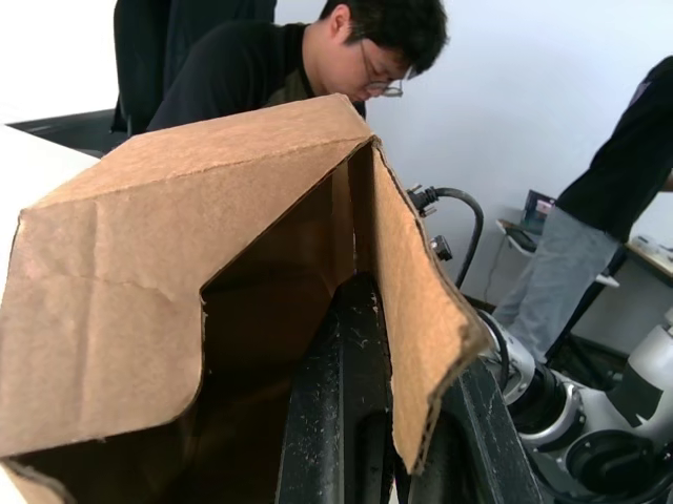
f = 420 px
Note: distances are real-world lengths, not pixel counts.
line length point (43, 244) to point (211, 272):
0.03 m
point (542, 428) distance from lens:
0.33 m
point (344, 332) depth:
0.07 m
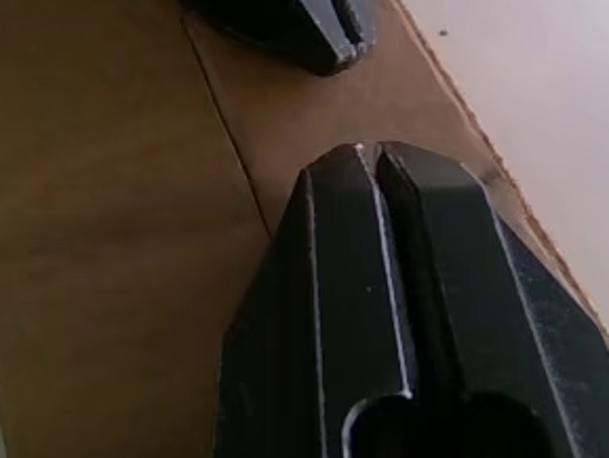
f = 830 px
line length point (348, 3) to point (133, 437):
0.06 m
point (93, 372) distance from lens:
0.09 m
point (348, 3) depth:
0.11 m
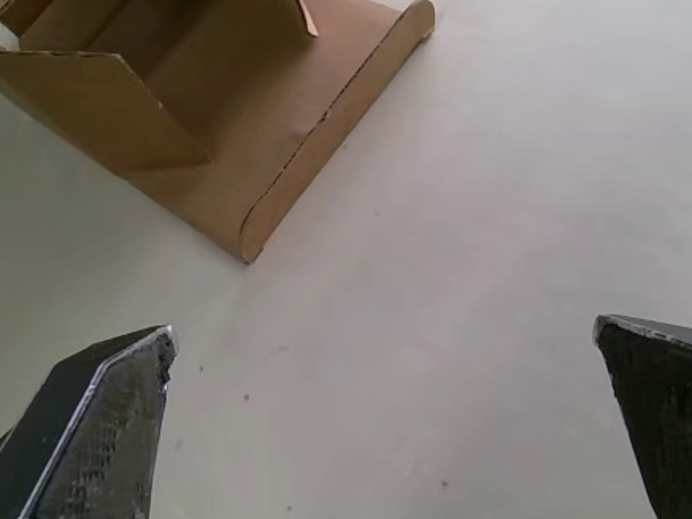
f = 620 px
line length point (372, 89) to point (240, 330):
0.09 m
point (100, 386) distance from lens:
0.07 m
point (421, 226) depth:
0.19 m
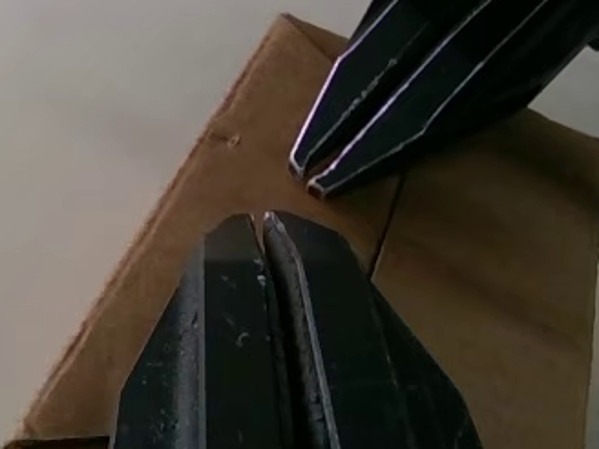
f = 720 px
line length point (245, 190) to point (535, 68):
0.05 m
point (535, 68) distance from lens:
0.12 m
point (298, 261) depth:
0.08 m
